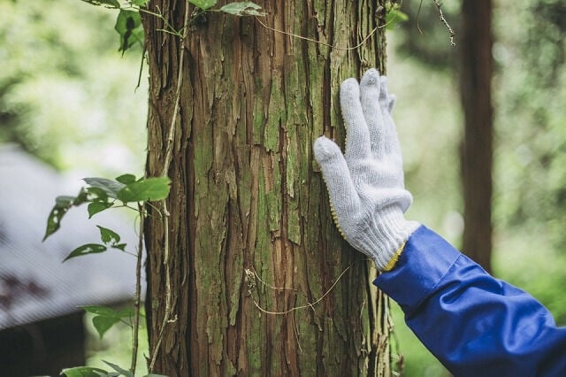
**Question:** Looking at the vine stem near [137, 293], how wide is it (cm)?
**Answer:** Looks like 0.6 cm.

**Question:** What's the actual width across the thin twig near [323, 42] (cm)?
**Answer:** I'd say 0.2 cm.

**Question:** At what distance from the camera does the vine stem near [137, 293] appear (cm)?
**Answer:** Roughly 76.3 cm from the viewpoint.

